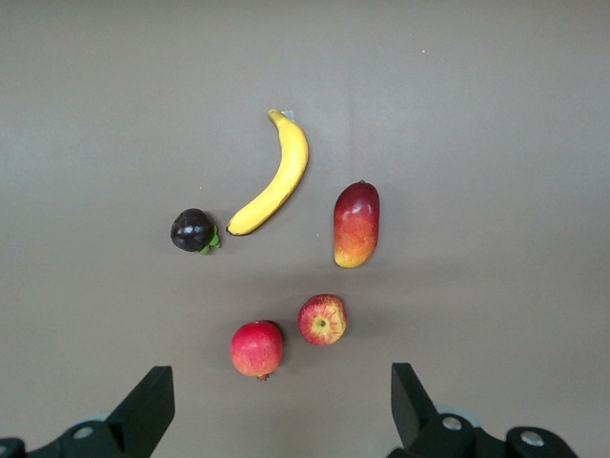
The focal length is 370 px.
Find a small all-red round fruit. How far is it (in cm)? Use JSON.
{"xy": [257, 345], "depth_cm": 51.8}
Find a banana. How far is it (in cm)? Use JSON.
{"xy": [265, 204], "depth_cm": 51.8}
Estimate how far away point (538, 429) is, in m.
0.098
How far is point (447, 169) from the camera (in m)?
0.526
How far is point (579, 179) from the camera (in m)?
0.512
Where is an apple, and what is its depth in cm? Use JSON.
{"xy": [322, 315], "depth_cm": 50.8}
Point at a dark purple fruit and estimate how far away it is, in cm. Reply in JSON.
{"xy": [193, 228], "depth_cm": 51.4}
